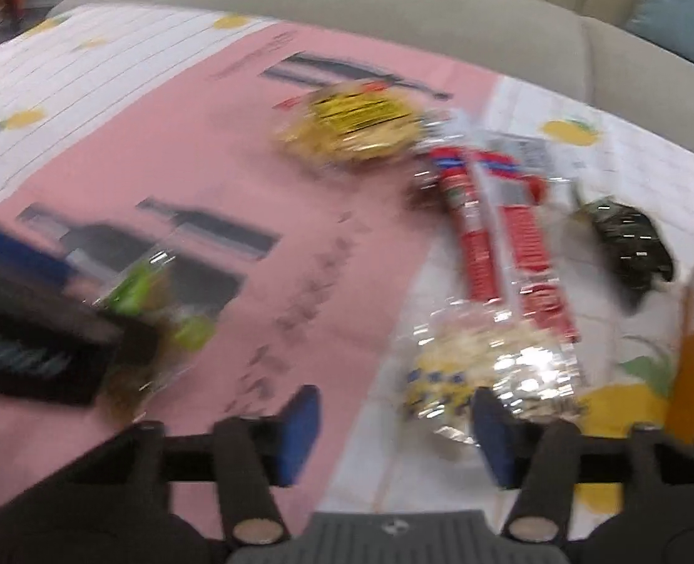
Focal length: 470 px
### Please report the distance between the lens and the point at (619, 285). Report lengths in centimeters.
26.8 cm.

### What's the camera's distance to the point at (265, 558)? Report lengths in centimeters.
5.1 cm.

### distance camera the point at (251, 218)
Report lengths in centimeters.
28.1 cm.

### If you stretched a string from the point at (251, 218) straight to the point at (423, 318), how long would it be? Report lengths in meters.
0.120 m.

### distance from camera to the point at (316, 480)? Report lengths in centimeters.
17.9 cm.

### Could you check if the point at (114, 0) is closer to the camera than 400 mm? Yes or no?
No.

